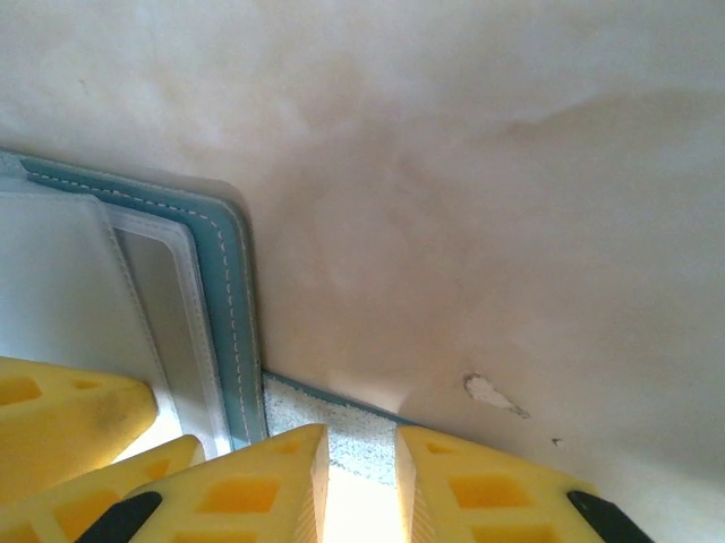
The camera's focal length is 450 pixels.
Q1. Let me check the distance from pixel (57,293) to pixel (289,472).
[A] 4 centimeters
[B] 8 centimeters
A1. B

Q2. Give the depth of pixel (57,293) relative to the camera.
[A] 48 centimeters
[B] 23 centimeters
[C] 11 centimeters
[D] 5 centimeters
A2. C

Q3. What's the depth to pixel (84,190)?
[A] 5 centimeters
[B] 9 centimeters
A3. B

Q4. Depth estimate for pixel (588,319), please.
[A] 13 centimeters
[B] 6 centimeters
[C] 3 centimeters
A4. B

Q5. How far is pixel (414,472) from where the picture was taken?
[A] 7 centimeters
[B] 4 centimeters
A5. A

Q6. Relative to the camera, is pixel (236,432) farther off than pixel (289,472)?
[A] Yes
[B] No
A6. A

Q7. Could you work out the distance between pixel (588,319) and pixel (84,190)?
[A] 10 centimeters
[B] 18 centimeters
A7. A

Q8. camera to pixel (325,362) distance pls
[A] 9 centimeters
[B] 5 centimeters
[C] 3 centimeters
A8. A

